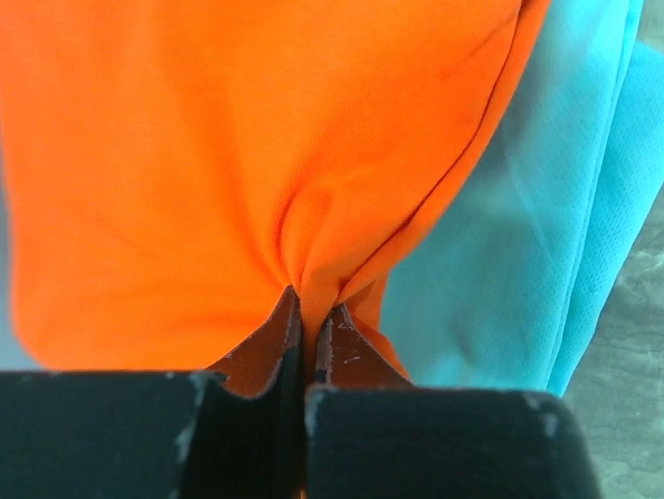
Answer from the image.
(1) If you measured from the camera, how much farther would point <111, 88> be than point <271, 386>?
Solution: 10.7 centimeters
(2) Which of point <392, 316> and point <319, 365> is at the front, depth-wise?
Solution: point <319, 365>
(3) Can you tell how far point <454, 331> is from the camera?
Solution: 17.5 centimeters
(4) What's the distance to point <401, 301> from the camera position?
Solution: 17.9 centimeters
